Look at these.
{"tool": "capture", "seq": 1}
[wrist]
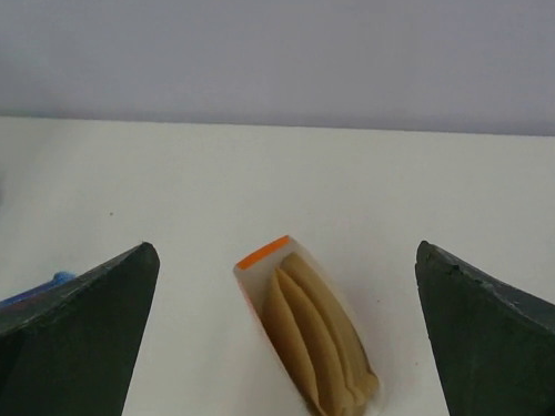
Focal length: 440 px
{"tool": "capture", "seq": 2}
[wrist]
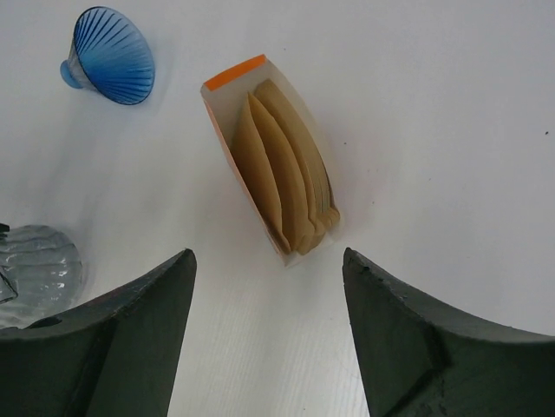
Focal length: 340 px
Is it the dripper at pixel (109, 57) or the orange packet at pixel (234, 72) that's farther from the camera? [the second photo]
The dripper, I'd say.
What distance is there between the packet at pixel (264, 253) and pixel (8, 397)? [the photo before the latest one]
I'd say 10in.
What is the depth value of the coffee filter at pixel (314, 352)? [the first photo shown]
It's 14in away.
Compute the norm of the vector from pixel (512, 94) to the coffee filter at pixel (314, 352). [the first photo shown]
Around 14in.
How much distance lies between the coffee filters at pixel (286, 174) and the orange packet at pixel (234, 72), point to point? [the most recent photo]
Looks like 3in.
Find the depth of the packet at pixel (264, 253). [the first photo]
Around 13in.
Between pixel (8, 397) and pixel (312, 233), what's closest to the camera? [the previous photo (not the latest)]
That would be pixel (8, 397).
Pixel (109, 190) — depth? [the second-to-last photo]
That's 23in.
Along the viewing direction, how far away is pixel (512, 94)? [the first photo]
Around 18in.
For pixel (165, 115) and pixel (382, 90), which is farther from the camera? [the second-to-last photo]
Pixel (165, 115), I'd say.
